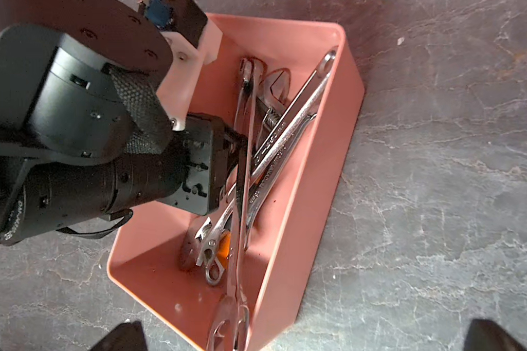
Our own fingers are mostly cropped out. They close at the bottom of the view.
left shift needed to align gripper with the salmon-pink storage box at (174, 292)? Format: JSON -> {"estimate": true}
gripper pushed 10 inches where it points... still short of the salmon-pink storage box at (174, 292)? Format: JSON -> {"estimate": false}
